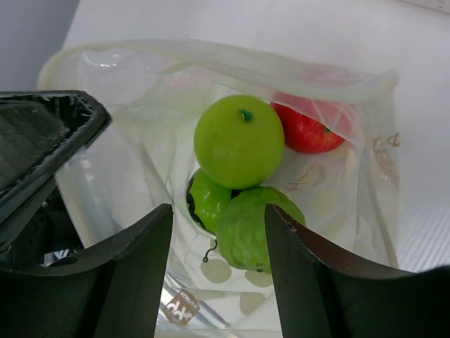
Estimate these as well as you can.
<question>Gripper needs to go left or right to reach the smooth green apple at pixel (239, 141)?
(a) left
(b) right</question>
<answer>(b)</answer>
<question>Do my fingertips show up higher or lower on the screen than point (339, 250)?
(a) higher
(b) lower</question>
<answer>(a)</answer>
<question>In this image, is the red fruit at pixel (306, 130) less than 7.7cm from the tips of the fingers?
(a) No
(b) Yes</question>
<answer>(a)</answer>
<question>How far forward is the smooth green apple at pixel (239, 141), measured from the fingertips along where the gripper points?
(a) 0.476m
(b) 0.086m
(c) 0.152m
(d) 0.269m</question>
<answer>(b)</answer>
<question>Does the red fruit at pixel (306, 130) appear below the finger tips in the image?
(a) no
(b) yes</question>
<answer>(a)</answer>
